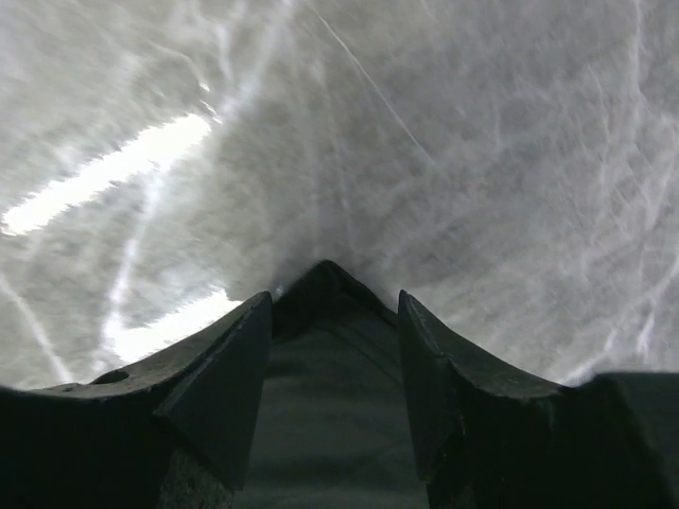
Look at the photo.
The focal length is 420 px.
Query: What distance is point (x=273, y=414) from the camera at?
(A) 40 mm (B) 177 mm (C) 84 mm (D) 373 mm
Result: B
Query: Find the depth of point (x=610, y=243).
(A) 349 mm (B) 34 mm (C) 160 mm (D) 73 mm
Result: C
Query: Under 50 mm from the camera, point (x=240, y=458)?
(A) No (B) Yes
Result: A
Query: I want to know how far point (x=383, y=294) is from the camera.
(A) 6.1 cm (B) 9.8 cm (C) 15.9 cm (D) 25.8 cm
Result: C
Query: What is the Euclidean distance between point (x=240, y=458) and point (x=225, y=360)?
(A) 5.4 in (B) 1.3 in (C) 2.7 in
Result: B
